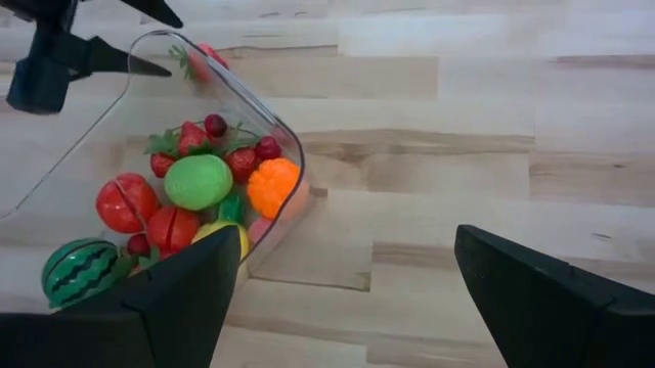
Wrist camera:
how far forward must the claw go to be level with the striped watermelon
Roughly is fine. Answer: 136 mm
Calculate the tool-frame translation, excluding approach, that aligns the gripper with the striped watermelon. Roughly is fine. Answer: Left: 211 mm / down: 106 mm
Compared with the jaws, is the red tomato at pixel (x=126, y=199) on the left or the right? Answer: Left
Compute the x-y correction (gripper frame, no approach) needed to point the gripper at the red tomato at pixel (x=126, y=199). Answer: Left: 183 mm / down: 58 mm
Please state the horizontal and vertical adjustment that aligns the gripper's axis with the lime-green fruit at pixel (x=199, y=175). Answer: Left: 113 mm / down: 32 mm
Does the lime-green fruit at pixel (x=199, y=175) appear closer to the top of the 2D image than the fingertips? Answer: Yes
